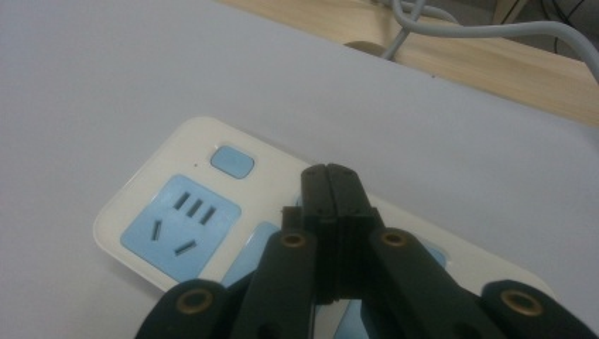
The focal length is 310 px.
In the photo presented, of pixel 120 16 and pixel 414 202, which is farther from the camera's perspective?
pixel 120 16

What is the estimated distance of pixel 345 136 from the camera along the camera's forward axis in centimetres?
17.9

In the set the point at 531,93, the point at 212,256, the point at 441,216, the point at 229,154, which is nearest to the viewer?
the point at 212,256

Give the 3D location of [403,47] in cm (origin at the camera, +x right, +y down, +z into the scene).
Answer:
(8.6, -10.1, 25.3)

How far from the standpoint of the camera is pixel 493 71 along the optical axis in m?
0.244

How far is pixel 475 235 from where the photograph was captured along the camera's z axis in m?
0.152

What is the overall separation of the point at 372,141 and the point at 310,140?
3.6 cm

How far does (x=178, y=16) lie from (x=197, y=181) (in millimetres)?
163

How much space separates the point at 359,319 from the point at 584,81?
280 mm

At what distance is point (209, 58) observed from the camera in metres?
0.206

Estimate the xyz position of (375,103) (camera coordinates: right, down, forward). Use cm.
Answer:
(4.8, -4.1, 19.2)

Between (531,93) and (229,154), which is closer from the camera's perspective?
(229,154)

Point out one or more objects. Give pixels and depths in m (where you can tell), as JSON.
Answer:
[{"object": "blue switch", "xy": [233, 161], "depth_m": 0.132}, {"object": "cable", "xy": [458, 28]}, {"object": "power strip", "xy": [144, 192], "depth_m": 0.123}]

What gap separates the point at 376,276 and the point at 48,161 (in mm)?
180

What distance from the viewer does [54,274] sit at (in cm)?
13.5

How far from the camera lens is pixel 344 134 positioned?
0.588ft

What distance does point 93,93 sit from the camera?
0.613ft

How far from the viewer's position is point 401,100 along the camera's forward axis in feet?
0.636
